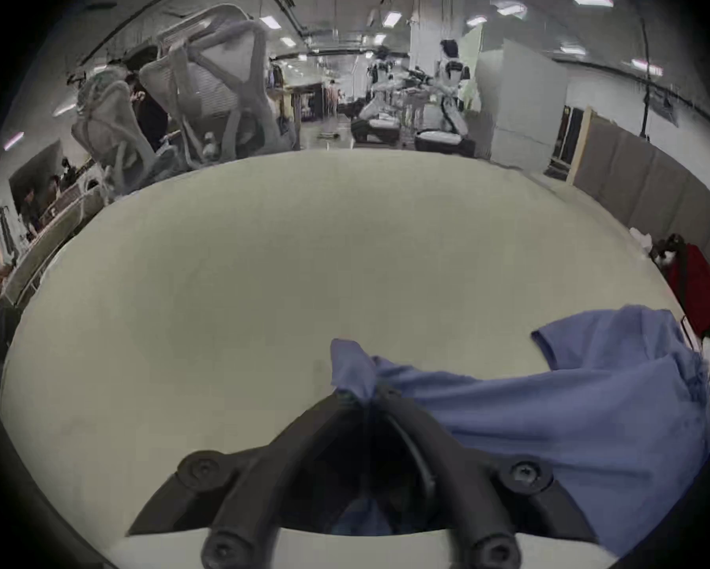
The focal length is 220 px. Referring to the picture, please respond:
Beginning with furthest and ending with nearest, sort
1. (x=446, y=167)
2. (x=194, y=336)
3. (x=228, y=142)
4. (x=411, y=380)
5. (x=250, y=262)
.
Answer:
1. (x=228, y=142)
2. (x=446, y=167)
3. (x=250, y=262)
4. (x=194, y=336)
5. (x=411, y=380)

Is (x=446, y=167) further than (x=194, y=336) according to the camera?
Yes

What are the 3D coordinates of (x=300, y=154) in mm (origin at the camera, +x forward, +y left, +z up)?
(518, 147, 340)

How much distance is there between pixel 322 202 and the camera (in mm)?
285

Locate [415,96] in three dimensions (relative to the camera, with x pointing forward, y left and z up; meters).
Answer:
(2.330, -0.799, 2.605)

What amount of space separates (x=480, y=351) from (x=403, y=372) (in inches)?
2.29

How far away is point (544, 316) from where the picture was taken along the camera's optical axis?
15.0 centimetres

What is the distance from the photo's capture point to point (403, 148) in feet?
8.906

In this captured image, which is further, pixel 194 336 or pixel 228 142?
pixel 228 142

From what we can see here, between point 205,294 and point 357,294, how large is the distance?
0.132 m

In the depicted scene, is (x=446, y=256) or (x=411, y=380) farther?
(x=446, y=256)

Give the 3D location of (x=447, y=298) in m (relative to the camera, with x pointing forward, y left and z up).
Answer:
(0.168, -0.073, -0.011)

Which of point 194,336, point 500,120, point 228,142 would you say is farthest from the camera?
point 500,120

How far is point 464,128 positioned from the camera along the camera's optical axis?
202.4cm

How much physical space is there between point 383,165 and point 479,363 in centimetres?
41.5

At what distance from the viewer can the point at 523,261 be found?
20.4cm

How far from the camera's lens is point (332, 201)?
28.7cm

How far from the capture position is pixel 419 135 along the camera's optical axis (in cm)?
216.0

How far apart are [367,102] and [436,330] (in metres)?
3.677

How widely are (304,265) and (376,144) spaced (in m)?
3.270

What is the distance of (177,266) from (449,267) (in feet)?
0.920

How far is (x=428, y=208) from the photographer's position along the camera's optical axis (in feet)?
0.914

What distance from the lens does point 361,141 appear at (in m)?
2.842
